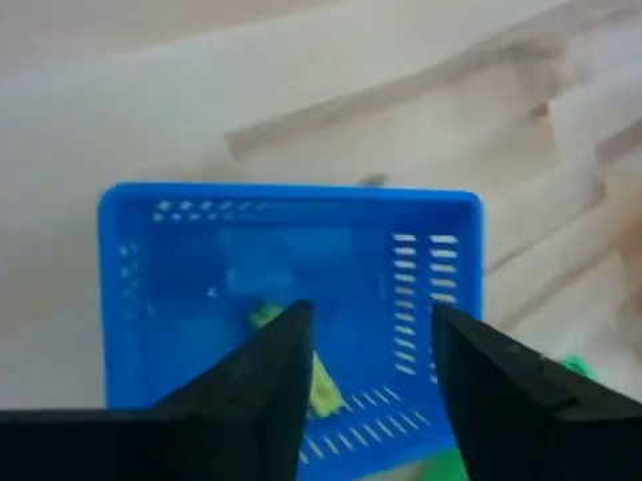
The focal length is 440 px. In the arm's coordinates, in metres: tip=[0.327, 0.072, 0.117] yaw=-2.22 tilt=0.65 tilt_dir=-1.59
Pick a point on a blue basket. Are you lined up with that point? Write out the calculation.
Blue basket: pixel (216, 247)
Where the gripper would land if lowered vertically: (233, 289)
Offset right in the picture ≈ -0.008 m
Offset up in the picture ≈ 0.019 m
Picture right, in the arm's axes = (cos(yaw), sin(yaw)) = (cos(-2.22), sin(-2.22)) = (-0.605, -0.797)
Picture up, in the arm's axes = (-sin(yaw), cos(yaw)) = (0.797, -0.605)
Move = offset right * picture right + offset up * picture up = -0.008 * (-0.605, -0.797) + 0.019 * (0.797, -0.605) = (0.020, -0.005) m
Target = tip + move = (0.327, 0.072) + (0.020, -0.005) = (0.347, 0.067) m
Length of the move = sqrt(0.020^2 + (-0.005)^2) = 0.021 m
Lined up (within 0.02 m)? 0.021 >= 0.02, so no
